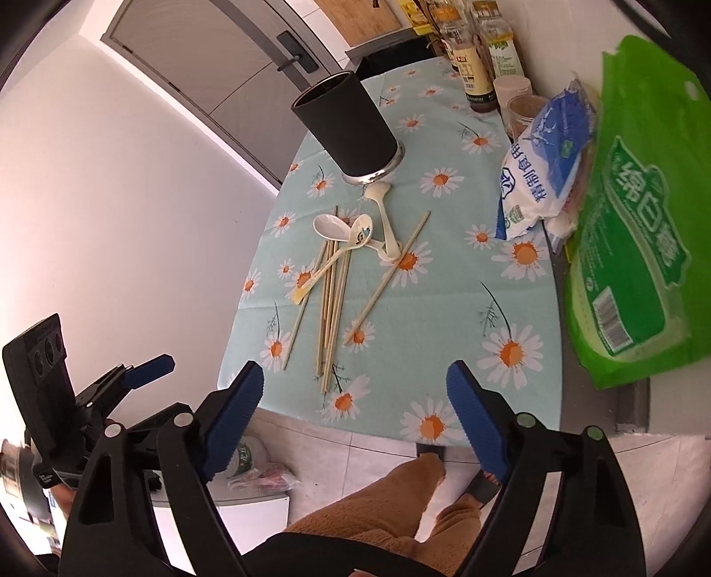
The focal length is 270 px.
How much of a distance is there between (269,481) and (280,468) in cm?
11.8

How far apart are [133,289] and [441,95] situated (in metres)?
1.517

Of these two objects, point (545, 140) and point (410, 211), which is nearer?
point (545, 140)

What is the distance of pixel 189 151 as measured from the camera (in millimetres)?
1301

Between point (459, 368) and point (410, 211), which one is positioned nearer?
point (459, 368)

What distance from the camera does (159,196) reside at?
118.0 cm

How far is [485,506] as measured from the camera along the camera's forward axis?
2.411ft

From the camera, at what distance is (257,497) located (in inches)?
40.73

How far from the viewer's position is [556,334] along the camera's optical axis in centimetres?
19.3

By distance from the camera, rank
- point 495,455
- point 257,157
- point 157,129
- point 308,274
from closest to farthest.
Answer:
point 495,455
point 308,274
point 157,129
point 257,157

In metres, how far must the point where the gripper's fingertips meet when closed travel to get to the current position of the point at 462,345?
0.152

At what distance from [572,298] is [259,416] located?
167.6cm

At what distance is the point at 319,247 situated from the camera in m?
0.405

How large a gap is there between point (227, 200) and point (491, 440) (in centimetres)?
187.5

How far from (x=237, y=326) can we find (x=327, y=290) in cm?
19.1

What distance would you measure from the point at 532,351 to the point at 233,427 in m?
0.235

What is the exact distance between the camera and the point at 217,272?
1546 mm

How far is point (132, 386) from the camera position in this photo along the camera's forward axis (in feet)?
0.598

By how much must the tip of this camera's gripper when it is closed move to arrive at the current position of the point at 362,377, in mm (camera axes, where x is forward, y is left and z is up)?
(151, -9, -52)

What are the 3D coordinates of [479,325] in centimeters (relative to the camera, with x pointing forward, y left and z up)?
(23.9, -12.0, -2.9)

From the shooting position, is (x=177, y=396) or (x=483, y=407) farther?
(x=177, y=396)

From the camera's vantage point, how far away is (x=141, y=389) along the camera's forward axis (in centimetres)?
107.2

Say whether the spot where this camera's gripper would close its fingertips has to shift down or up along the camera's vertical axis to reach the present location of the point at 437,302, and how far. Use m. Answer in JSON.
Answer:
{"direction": "up", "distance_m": 0.028}

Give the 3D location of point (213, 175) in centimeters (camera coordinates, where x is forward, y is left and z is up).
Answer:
(148.0, 89.7, 76.7)

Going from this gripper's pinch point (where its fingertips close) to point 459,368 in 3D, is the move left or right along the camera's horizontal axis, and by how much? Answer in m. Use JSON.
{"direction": "right", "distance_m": 0.042}

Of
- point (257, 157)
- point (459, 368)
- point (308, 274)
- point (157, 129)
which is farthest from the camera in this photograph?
point (257, 157)

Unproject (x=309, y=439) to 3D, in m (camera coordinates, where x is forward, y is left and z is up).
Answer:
(1.252, 0.225, -0.746)
